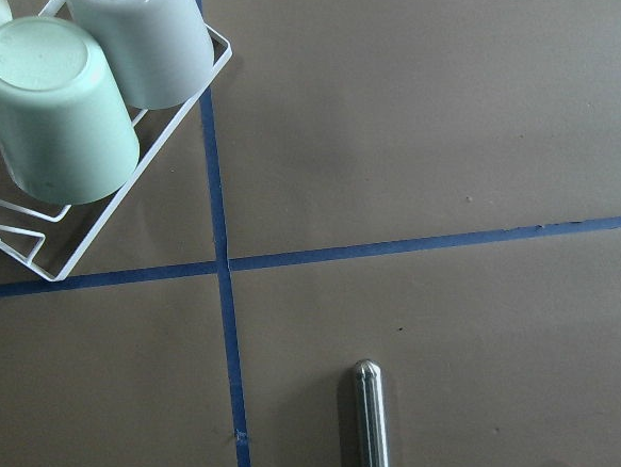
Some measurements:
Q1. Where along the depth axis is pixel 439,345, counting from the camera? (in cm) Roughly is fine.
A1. around 40 cm

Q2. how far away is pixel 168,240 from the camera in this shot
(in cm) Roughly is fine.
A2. around 39 cm

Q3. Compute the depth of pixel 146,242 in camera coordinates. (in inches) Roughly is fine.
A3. around 15 in

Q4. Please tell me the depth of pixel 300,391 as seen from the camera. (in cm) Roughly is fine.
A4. around 39 cm

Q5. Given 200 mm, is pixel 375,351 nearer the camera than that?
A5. no

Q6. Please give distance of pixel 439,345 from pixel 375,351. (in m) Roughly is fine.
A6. around 0.05 m

